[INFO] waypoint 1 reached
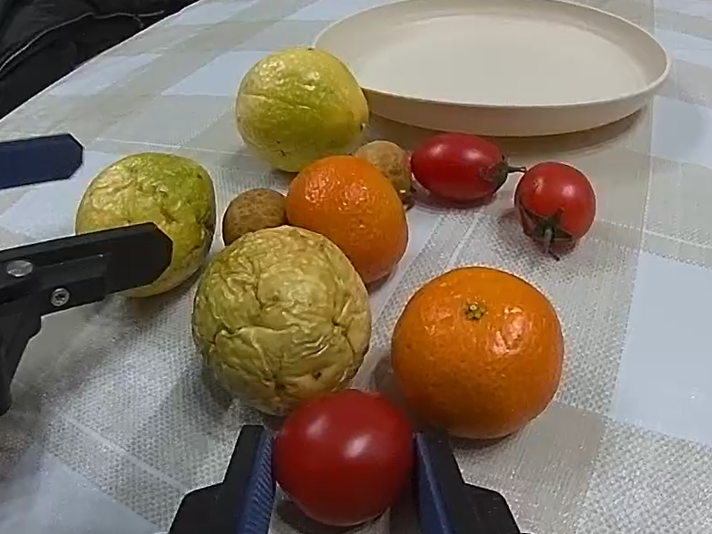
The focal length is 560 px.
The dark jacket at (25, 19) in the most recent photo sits 0.670 metres from the camera.
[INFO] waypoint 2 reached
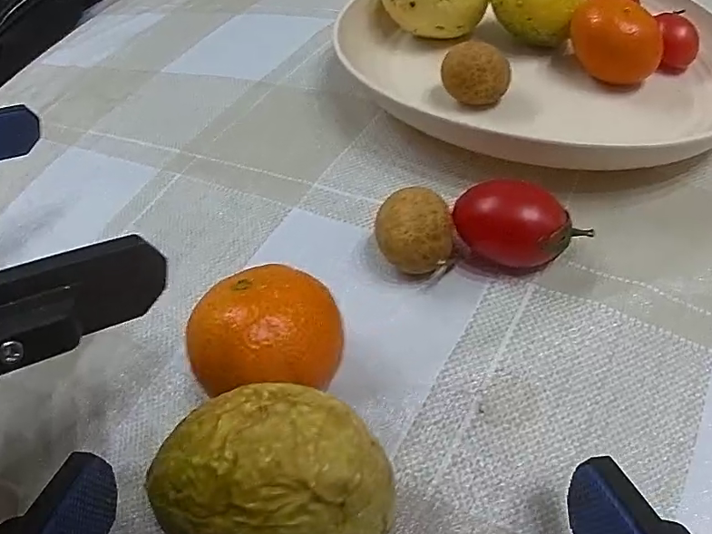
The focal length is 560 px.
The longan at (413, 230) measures 0.024 metres across.
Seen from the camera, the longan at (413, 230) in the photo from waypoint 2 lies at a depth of 0.162 metres.
